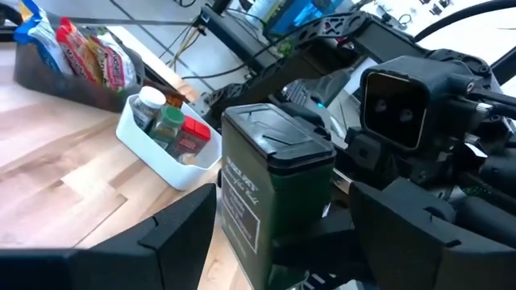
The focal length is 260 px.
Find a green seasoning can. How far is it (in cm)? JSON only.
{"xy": [165, 128], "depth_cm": 46.4}
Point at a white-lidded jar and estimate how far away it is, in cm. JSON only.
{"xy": [151, 100], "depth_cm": 45.3}
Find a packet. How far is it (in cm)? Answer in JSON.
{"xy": [72, 41], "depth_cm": 43.7}
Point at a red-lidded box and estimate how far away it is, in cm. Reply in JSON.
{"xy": [194, 135], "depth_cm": 52.6}
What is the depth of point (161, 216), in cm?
7.5
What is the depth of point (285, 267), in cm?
12.4
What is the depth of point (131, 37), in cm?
77.2
